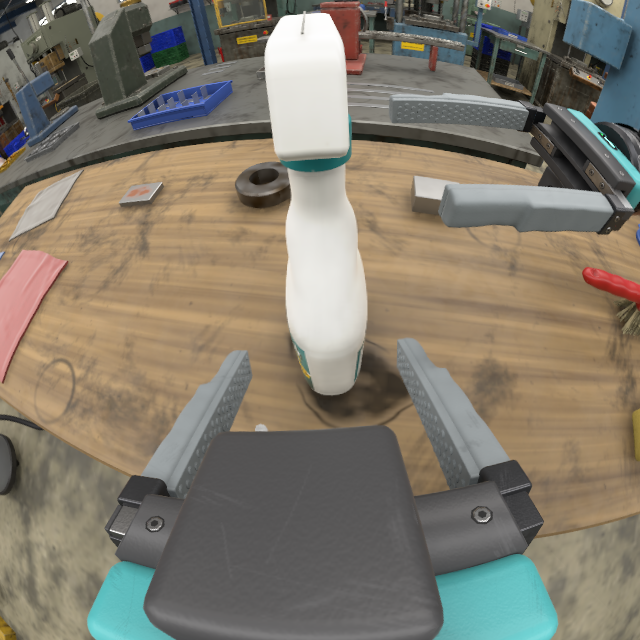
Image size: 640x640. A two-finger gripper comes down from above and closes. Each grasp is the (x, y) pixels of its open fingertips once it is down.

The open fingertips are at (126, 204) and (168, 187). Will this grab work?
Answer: No

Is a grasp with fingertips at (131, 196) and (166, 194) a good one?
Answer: No

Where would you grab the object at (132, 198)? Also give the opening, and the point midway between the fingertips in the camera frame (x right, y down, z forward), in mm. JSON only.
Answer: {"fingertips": [[134, 212], [160, 180]], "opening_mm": 88, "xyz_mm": [-309, -224, 466]}

